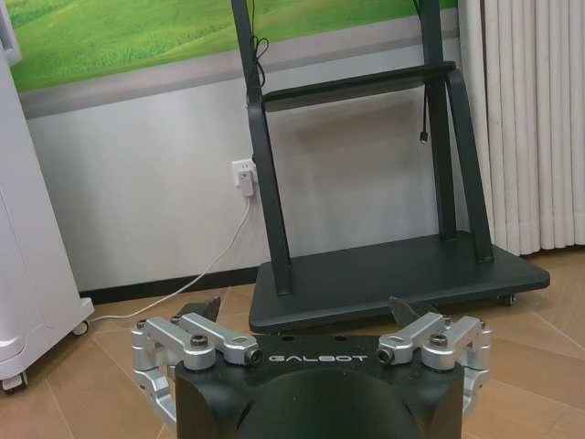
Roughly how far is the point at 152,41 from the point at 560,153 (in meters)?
1.27

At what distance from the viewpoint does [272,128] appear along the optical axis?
3.841 ft

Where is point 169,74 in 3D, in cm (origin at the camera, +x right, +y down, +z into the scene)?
(-38.3, -47.7, 115.1)

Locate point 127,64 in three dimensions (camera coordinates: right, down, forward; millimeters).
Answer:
(-519, -510, 1149)

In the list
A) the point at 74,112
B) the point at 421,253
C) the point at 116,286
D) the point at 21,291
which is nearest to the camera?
the point at 21,291

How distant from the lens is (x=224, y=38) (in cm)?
112.2

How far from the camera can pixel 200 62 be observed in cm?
114.0

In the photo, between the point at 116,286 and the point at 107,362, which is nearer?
the point at 107,362

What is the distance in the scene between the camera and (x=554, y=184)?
1032 millimetres

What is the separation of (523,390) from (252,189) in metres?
0.87

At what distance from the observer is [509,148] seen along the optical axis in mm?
1013

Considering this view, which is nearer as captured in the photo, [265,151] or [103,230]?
[265,151]

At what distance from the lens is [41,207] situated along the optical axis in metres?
0.96

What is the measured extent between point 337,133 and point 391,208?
0.31 m

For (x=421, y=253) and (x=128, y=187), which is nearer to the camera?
(x=421, y=253)

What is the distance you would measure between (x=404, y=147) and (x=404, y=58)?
277 millimetres

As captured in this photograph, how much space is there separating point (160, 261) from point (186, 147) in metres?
0.42

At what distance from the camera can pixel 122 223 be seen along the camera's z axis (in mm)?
1268

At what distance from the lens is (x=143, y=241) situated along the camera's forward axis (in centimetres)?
128.0

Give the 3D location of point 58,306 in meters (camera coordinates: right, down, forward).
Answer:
(-0.626, 0.231, 0.971)

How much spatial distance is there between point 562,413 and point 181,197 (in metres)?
1.12

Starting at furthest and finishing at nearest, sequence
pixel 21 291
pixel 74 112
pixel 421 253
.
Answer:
1. pixel 74 112
2. pixel 421 253
3. pixel 21 291

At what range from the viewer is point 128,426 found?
0.68 meters
